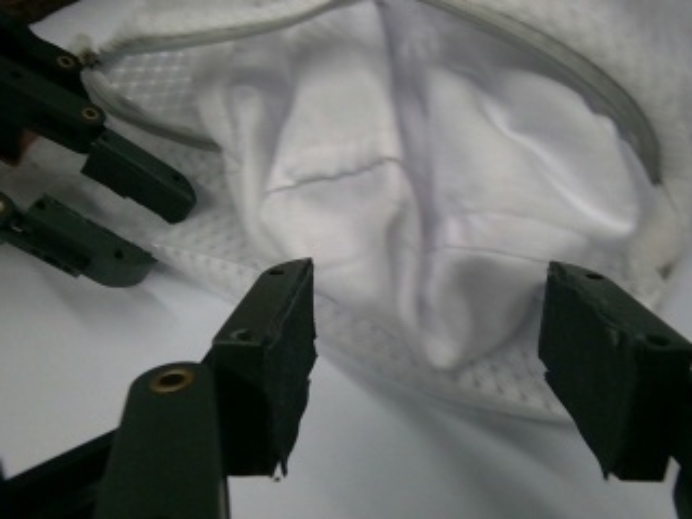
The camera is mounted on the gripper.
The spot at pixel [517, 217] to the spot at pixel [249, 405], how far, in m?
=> 0.074 m
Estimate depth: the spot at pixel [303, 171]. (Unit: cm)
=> 13.6 cm
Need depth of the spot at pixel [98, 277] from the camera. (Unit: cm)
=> 17.1 cm
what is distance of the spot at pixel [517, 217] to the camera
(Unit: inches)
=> 4.3 in
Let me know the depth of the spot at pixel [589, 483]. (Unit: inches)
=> 4.9 in
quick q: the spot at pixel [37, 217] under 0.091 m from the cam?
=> no
